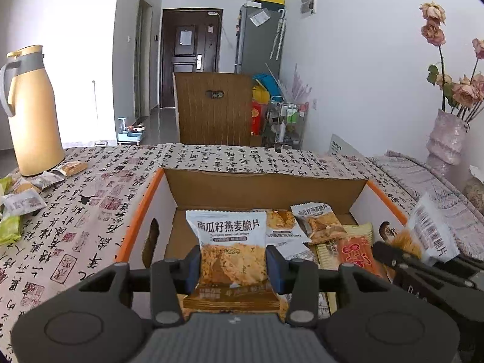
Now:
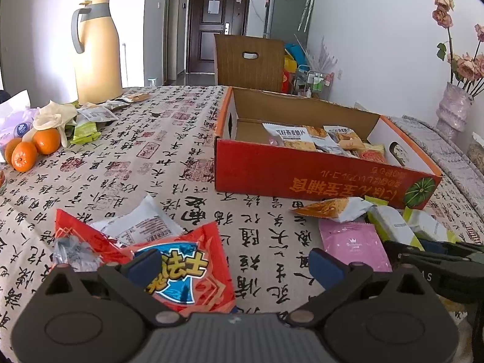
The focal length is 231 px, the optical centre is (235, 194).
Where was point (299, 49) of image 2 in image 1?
[272, 78]
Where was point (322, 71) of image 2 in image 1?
[296, 101]
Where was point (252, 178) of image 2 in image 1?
hidden
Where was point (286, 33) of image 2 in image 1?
[258, 63]
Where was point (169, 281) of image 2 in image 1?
out of view
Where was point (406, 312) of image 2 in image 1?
on the gripper
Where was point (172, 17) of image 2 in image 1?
[143, 50]
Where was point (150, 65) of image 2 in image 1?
[120, 103]
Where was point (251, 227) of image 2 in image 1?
out of view
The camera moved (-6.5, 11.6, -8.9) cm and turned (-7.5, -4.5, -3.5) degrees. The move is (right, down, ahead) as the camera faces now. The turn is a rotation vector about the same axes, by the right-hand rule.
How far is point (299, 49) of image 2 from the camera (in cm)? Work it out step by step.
Match in image 1: (272, 78)
Lens distortion: too large to triangulate
Depth by eye ≈ 217.2 cm
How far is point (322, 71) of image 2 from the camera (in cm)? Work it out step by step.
Match in image 1: (296, 101)
Lens distortion: too large to triangulate
Depth by eye ≈ 201.0 cm
